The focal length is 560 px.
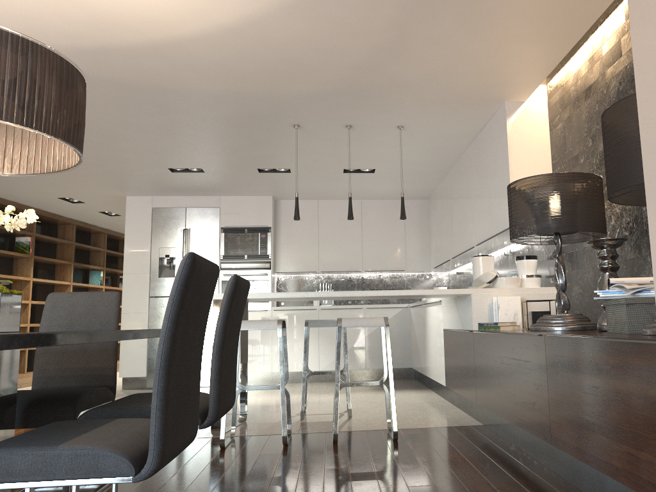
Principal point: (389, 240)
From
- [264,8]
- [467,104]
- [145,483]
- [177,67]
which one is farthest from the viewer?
[467,104]

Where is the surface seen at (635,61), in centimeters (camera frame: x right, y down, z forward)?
(64, -47, 147)

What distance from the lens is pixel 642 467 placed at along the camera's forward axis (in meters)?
1.94

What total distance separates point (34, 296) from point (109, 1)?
271 inches

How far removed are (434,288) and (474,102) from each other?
11.9ft

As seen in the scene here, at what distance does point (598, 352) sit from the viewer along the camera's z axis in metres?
2.26

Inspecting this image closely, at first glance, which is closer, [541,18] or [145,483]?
[145,483]

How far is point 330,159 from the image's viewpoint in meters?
6.02

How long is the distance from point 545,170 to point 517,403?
2.01 metres

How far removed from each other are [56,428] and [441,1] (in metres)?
2.68

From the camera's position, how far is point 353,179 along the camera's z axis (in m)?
6.90

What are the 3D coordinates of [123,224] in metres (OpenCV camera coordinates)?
(-4.49, -0.27, 9.50)

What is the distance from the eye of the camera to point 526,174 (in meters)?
4.46

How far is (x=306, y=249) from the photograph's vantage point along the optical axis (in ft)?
25.8

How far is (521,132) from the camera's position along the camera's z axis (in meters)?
4.51

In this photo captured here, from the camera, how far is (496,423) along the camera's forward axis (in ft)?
12.5

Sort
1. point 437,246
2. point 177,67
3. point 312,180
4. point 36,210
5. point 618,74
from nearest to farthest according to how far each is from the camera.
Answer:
point 618,74 < point 177,67 < point 312,180 < point 437,246 < point 36,210

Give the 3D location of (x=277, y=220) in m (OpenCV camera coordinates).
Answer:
(-1.58, -0.28, 7.88)

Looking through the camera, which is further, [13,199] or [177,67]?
[13,199]

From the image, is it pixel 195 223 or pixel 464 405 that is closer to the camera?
pixel 464 405

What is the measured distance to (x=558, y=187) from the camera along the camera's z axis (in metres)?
3.34

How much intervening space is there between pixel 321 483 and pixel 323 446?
83 cm

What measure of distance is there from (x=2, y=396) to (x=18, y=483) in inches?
40.8
